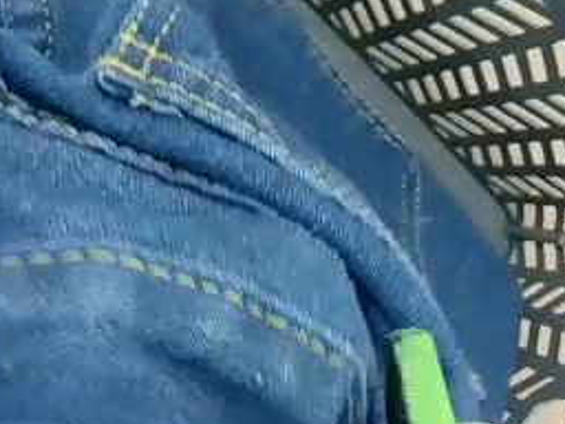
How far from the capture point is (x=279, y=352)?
106 millimetres

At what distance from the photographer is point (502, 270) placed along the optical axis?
0.285 m

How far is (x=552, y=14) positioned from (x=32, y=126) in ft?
0.436

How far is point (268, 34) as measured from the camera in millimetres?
243

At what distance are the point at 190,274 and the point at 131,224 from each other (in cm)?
1.1

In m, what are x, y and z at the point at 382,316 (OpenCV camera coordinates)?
(0.017, 0.018, 0.133)

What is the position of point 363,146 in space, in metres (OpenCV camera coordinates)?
(0.027, -0.022, 0.270)

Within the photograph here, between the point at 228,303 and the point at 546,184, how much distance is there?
19.8 centimetres

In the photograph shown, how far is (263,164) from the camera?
127 mm

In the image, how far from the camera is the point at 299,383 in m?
0.106

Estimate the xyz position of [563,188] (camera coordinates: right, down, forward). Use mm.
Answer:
(98, -7, 268)

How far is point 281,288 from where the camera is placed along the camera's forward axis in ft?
0.366

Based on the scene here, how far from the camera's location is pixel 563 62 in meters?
0.205

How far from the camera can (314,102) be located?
0.255 m

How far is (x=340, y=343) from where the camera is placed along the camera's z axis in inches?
4.46

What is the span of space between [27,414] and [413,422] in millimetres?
54
